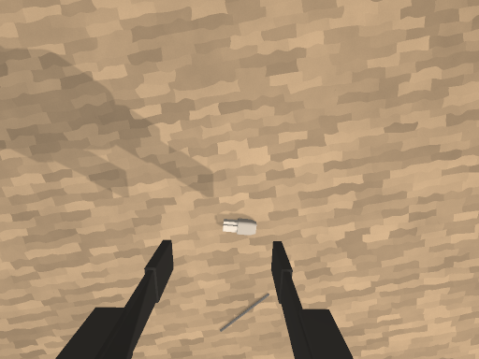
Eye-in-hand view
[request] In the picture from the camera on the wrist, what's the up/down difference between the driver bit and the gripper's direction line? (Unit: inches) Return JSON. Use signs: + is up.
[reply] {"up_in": -5.0}
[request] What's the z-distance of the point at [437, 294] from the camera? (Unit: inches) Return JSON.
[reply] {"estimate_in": 10.1}
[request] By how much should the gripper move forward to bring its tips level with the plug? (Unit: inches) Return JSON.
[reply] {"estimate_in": 2.2}
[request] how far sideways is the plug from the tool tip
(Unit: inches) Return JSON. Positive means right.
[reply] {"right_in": 0.6}
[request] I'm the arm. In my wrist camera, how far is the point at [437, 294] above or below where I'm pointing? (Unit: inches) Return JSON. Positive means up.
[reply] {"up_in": -4.3}
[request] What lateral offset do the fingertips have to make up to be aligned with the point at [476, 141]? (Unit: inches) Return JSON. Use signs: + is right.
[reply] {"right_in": 10.2}
